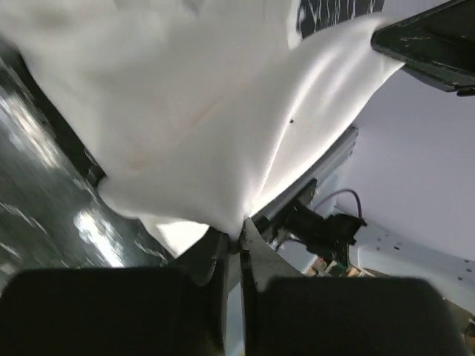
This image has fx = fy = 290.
Check whether the white cloth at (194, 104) sits less than 20 centimeters away from the jaw tips. Yes or no?
=> Yes
